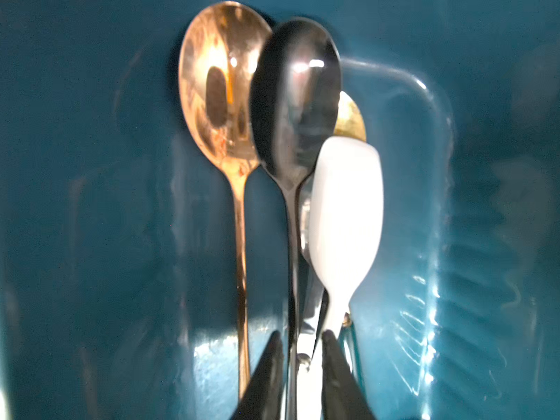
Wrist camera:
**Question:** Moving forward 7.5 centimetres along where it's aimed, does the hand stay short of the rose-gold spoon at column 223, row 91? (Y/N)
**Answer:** N

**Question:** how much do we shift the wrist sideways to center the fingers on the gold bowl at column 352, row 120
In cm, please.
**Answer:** Roughly 2.4 centimetres to the right for the gold bowl at column 352, row 120.

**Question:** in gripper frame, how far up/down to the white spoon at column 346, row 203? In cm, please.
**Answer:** In the gripper frame, the vertical correction needed to align with the white spoon at column 346, row 203 is 5.0 centimetres up.

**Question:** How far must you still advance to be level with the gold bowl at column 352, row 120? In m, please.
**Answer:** Something like 0.049 metres.

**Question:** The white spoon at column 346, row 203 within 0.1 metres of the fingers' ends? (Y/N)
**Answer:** Y

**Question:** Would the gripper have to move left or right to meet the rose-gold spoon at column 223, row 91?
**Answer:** Pretty sure it's left.

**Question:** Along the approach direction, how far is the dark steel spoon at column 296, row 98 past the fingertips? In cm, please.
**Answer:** About 3.6 centimetres, forward only.

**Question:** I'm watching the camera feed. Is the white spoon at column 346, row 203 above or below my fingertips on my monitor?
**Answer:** In the camera image, the white spoon at column 346, row 203 is above the fingertips.

